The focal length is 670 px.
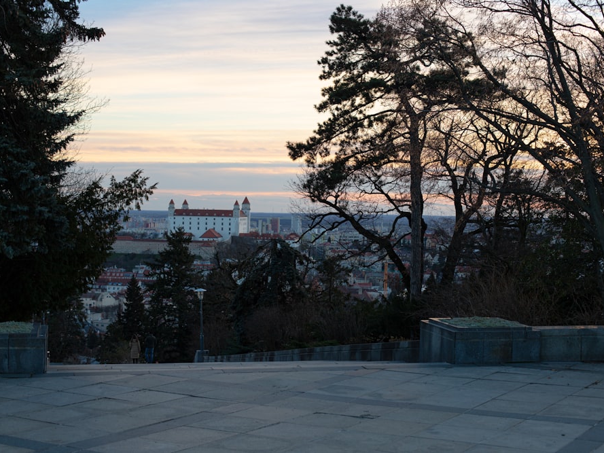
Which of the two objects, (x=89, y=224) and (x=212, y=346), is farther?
(x=212, y=346)

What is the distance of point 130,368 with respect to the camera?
9.59 metres

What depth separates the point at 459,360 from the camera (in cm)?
952

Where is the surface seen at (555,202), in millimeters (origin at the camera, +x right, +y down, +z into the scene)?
(4449, -429, 11711)

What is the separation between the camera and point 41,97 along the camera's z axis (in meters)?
17.7

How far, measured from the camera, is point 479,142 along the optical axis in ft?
60.1

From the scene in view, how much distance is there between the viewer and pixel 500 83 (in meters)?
12.3

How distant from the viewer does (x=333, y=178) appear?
76.1ft

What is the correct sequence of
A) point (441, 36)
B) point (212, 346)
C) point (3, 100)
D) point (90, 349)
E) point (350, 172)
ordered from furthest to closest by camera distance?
point (90, 349), point (212, 346), point (350, 172), point (3, 100), point (441, 36)

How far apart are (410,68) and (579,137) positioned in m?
7.61

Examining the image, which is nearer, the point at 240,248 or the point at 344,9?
the point at 344,9

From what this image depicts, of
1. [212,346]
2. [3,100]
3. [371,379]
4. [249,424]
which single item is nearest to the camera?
[249,424]

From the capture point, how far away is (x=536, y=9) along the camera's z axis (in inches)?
431

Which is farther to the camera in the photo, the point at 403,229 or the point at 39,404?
the point at 403,229

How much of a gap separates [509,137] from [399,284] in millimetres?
14876

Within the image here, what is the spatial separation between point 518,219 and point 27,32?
14.5m

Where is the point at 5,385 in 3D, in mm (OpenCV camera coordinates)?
(-3570, 1912, 8044)

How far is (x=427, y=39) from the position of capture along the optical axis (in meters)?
11.7

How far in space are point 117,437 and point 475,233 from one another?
1737 centimetres

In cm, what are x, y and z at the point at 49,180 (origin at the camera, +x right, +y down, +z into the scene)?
(-674, -121, 1784)

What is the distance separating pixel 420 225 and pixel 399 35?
11783 millimetres

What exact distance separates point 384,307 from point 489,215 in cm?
503

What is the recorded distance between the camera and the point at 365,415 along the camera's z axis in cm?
683
